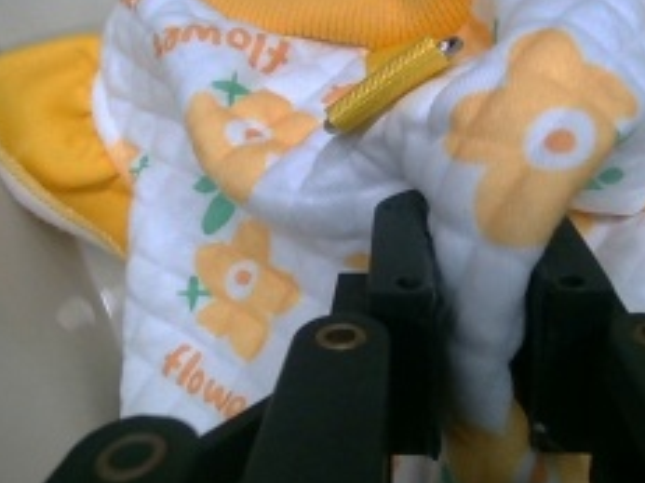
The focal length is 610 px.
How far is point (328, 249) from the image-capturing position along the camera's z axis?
0.12 metres

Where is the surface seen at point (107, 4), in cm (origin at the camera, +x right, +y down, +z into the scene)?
(-6.3, -7.1, 18.6)

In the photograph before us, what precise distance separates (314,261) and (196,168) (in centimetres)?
3.8

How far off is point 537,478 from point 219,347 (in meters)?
0.07

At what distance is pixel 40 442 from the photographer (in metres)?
0.14

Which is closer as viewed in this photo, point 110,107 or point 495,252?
point 495,252

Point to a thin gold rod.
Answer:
[392,85]

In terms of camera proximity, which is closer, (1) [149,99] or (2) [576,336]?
(2) [576,336]

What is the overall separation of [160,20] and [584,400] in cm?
10.8

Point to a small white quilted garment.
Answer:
(367, 166)

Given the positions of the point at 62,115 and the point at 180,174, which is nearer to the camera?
the point at 180,174

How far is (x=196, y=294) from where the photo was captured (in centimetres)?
13.2

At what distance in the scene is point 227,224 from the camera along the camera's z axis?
13.3 cm

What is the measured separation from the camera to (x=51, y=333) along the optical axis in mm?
156

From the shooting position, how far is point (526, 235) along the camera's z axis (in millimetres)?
74

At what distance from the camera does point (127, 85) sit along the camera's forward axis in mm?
156

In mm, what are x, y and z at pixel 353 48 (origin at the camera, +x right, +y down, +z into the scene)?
(7, -41, 128)

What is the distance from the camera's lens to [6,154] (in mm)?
159
